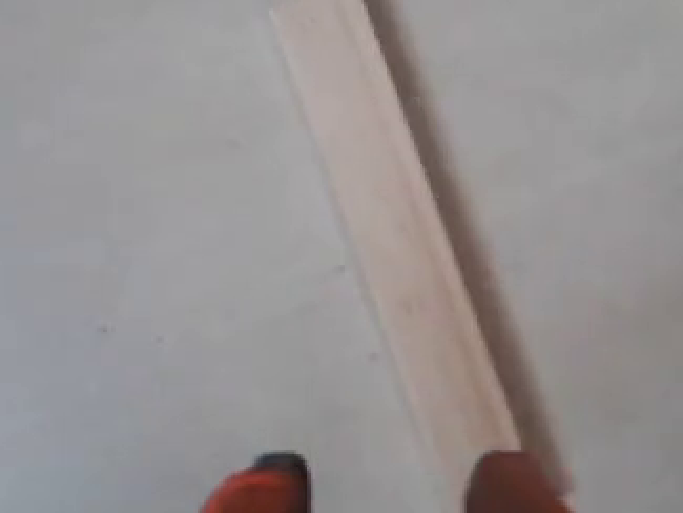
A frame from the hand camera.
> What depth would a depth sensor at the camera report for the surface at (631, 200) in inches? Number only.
7.7
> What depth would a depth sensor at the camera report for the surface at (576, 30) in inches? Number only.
7.7
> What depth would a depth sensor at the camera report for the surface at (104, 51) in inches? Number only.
7.8
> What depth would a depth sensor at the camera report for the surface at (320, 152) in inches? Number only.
7.7
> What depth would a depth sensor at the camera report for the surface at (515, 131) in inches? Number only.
7.7
